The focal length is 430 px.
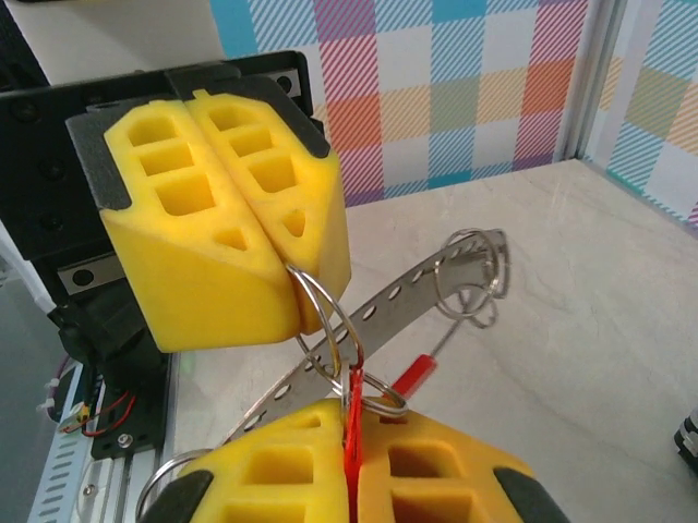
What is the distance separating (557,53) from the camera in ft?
2.35

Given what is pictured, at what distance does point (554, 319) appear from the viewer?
0.50 metres

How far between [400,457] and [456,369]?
1.371ft

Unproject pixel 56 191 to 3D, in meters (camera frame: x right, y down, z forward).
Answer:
(-0.079, -0.020, 0.116)

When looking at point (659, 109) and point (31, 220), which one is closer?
point (31, 220)

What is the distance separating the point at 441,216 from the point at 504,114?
24.4 centimetres

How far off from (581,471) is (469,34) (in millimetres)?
611

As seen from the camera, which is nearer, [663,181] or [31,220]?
[31,220]

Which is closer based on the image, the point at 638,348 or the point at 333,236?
the point at 333,236

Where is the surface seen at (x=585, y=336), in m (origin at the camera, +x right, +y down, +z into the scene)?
(0.273, 0.083, 0.482)

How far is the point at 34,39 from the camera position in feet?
0.36

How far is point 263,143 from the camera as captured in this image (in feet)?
0.33

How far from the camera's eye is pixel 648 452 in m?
0.38

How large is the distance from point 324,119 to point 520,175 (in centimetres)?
35.9

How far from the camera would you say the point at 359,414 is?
7.4cm

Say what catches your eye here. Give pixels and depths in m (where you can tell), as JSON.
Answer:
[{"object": "perforated metal strip", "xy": [404, 300], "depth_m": 0.129}, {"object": "key", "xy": [350, 430], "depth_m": 0.071}, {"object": "red sleeve", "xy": [413, 373]}, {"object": "keyring", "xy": [328, 309]}]

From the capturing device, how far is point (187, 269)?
0.08m

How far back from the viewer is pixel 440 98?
2.341 ft
